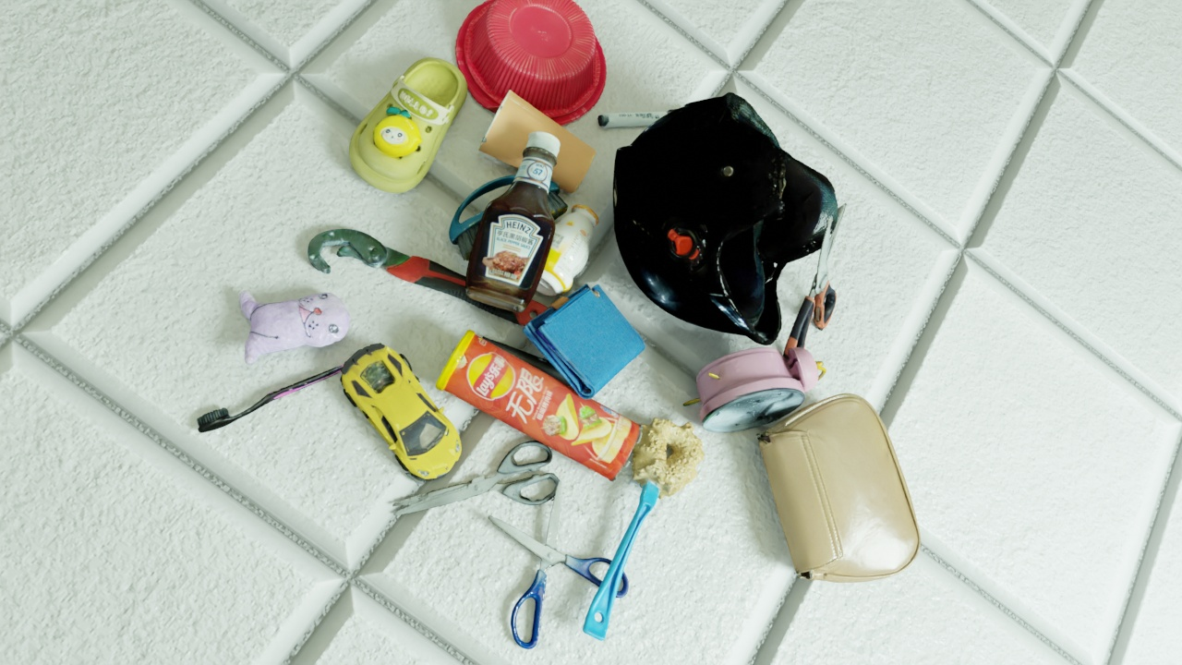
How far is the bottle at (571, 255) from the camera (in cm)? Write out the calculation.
Opposite edges: (582, 204), (556, 296)
True size across the view ≈ 10.8 cm
Apparent size = √((582 - 556)² + (296 - 204)²) = 96 px
Focal length ≈ 850 px
Depth = focal length × true size / apparent size = 850 × 10.8 / 96 = 95.6 cm
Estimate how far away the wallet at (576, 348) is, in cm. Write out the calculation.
Opposite edges: (551, 305), (614, 377)
True size across the view ≈ 10.4 cm
Apparent size = √((614 - 551)² + (377 - 305)²) = 96 px
Depth = focal length × true size / apparent size = 850 × 10.4 / 96 = 92.1 cm
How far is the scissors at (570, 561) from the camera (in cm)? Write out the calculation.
Opposite edges: (488, 517), (626, 593)
True size across the view ≈ 16.3 cm
Apparent size = √((626 - 488)² + (593 - 517)²) = 158 px
Depth = focal length × true size / apparent size = 850 × 16.3 / 158 = 87.7 cm
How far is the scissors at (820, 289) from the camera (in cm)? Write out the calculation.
Opposite edges: (844, 205), (790, 357)
True size across the view ≈ 18.5 cm
Apparent size = √((844 - 790)² + (357 - 205)²) = 161 px
Depth = focal length × true size / apparent size = 850 × 18.5 / 161 = 97.7 cm
